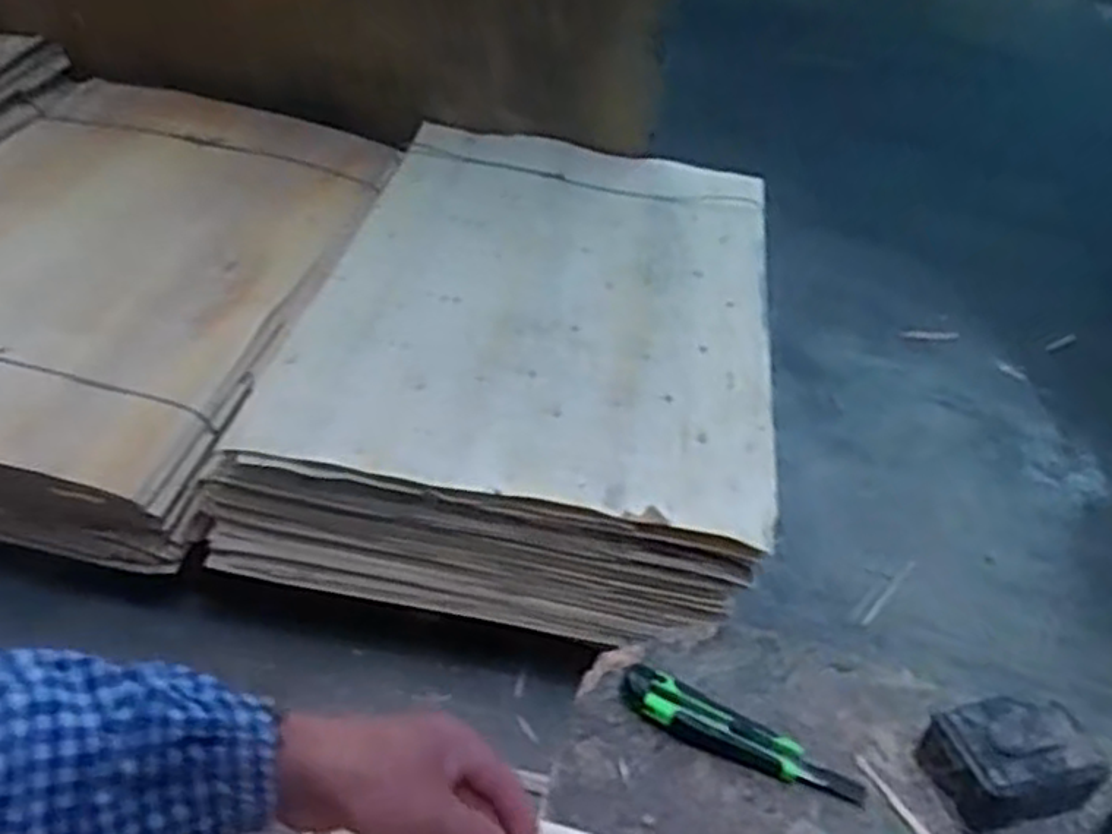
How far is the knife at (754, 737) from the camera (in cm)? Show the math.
Opposite edges: (622, 677), (863, 807)
Physical span across the line of sight ~ 20.7 cm
Apparent span = sqrt((863 - 622)**2 + (807 - 677)**2) = 274 px
Focal length ~ 950 px
Distance from the camera = focal length * physical span / apparent span = 950 * 20.7 / 274 = 71.8 cm
